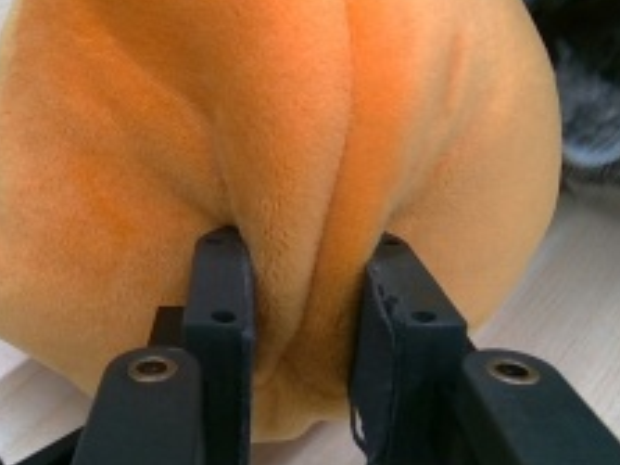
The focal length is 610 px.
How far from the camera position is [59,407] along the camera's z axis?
0.147 meters

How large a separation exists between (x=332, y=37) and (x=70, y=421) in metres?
0.111

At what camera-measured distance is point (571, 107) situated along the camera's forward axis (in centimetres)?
18.6

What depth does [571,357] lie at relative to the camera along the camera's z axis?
0.190 meters

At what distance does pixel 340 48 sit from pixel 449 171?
2.8 centimetres

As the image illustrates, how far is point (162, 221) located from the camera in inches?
3.76

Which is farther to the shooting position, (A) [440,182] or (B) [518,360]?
(A) [440,182]

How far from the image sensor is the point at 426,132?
98 mm

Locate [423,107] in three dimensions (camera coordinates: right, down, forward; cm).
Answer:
(1.8, -2.0, 9.8)

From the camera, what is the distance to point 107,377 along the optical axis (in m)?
0.066

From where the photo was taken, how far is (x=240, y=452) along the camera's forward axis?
77 mm

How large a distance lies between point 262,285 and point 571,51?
13.8cm

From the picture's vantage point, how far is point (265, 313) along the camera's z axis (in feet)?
0.300

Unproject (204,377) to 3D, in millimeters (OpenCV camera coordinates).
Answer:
(-13, 18, 74)

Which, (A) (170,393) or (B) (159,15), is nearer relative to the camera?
(A) (170,393)

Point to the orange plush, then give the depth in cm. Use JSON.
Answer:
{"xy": [268, 123], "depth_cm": 9.5}

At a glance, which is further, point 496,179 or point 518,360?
point 496,179

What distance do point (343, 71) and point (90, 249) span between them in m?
0.051
